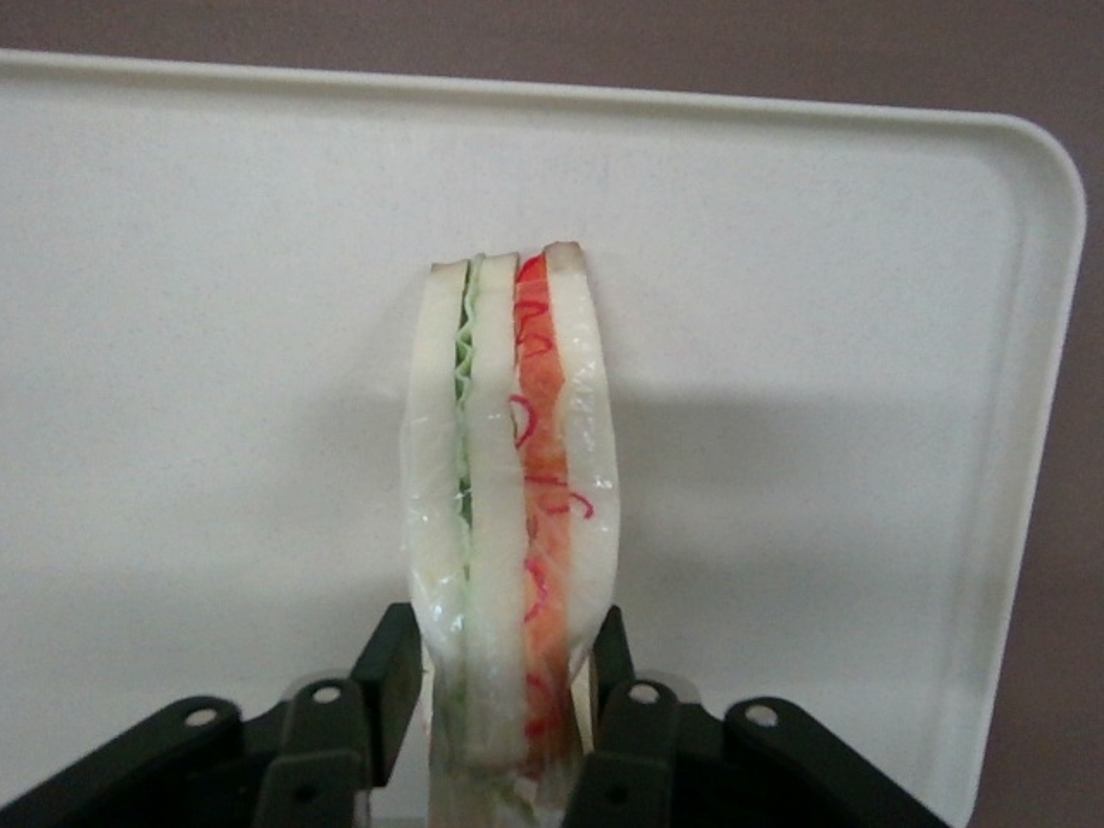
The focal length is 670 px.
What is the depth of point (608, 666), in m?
0.13
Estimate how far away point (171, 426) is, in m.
0.21
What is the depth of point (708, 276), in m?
0.21
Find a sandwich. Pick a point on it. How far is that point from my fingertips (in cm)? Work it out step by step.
Where the fingertips would meet: at (507, 637), depth ≈ 16.3 cm
Sandwich: at (509, 520), depth ≈ 14.2 cm
Forward = object depth - fingertip depth = 14.2 - 16.3 = -2.1 cm
Right of the fingertips ≈ 0.2 cm
Down from the fingertips ≈ -3.2 cm
Straight-line distance = √(forward² + right² + down²) = √((-2.1)² + 0.2² + (-3.2)²) = 3.8 cm
